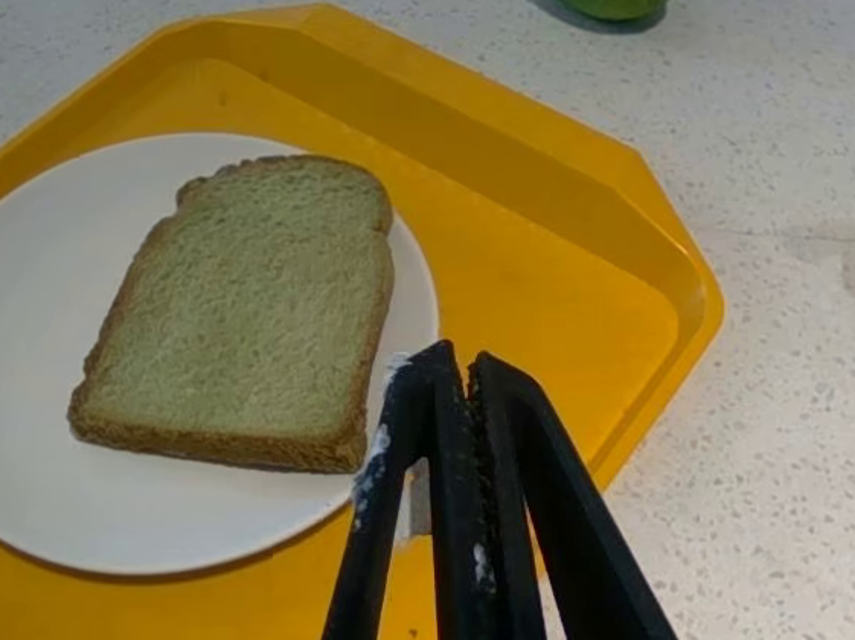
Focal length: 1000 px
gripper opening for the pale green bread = 10.0 centimetres
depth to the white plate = 34.4 centimetres
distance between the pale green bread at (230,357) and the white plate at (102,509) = 6.9 centimetres
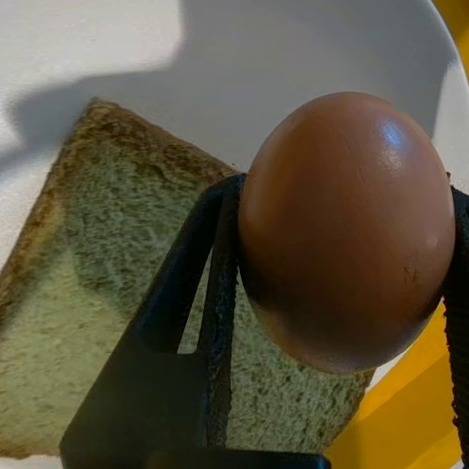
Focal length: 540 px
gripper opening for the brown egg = 3.9 centimetres
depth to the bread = 14.4 centimetres
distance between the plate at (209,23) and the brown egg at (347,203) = 7.8 centimetres
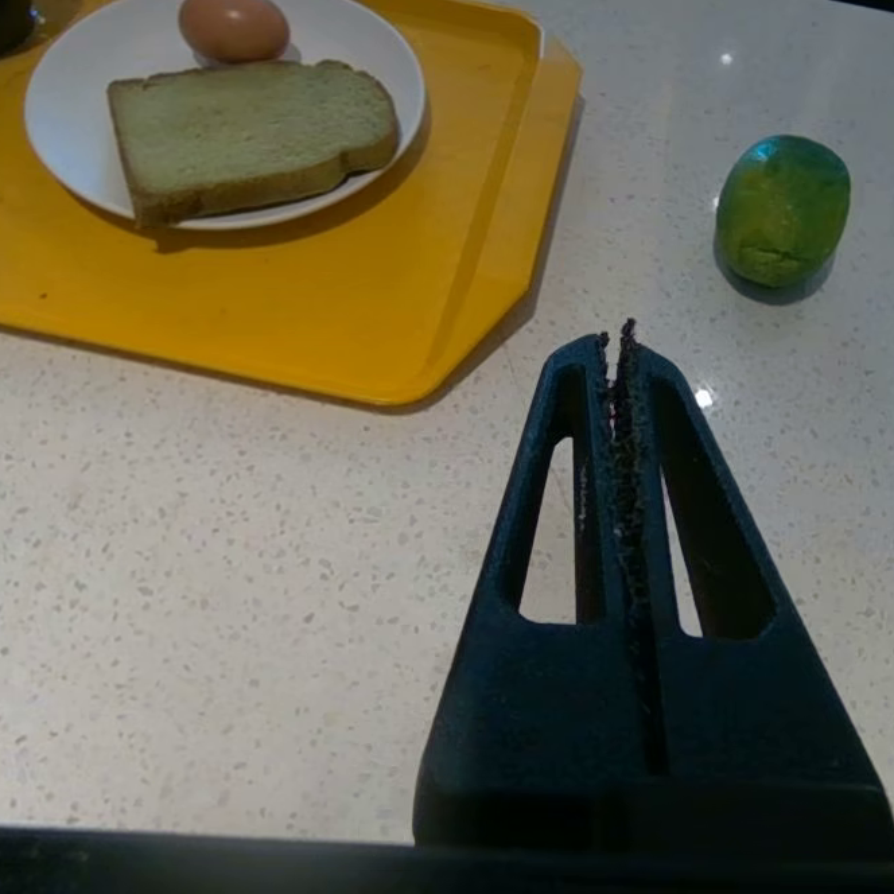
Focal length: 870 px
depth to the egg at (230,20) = 45.6 centimetres
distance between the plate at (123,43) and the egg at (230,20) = 6.6 centimetres
